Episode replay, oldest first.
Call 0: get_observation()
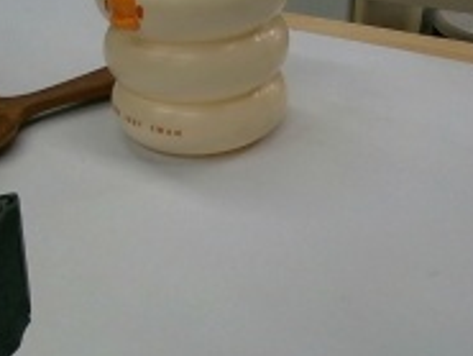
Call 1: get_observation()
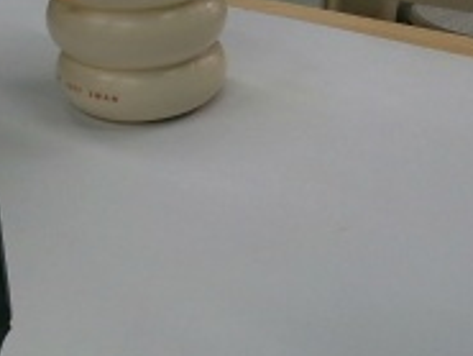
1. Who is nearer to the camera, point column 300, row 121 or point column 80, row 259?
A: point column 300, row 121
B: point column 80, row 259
B: point column 80, row 259
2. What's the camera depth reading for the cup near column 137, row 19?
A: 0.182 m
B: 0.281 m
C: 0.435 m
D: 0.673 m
B: 0.281 m
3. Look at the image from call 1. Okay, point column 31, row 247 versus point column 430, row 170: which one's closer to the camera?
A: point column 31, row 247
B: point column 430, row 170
A: point column 31, row 247
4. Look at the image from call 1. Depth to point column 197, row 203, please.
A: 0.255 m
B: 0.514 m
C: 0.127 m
A: 0.255 m
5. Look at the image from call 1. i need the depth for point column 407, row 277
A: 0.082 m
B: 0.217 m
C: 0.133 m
B: 0.217 m
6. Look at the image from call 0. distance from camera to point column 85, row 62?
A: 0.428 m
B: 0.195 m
A: 0.428 m
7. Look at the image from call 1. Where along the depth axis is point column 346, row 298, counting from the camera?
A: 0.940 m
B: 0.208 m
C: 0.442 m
B: 0.208 m
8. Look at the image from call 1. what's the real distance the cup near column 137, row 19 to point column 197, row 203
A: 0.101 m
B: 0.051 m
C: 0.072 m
A: 0.101 m
